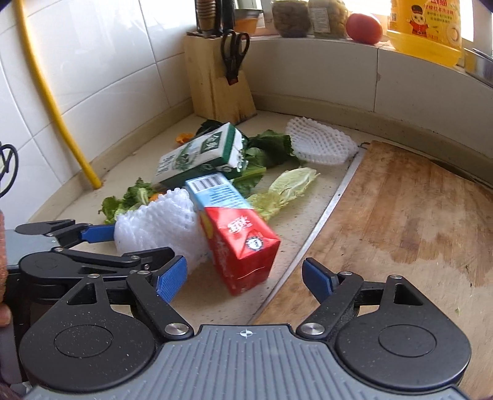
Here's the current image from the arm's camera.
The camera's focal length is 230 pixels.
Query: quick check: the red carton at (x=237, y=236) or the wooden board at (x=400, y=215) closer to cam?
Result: red carton
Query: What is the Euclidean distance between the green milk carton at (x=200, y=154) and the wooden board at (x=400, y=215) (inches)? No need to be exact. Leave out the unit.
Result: 10
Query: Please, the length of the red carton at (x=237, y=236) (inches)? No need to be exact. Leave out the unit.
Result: 5
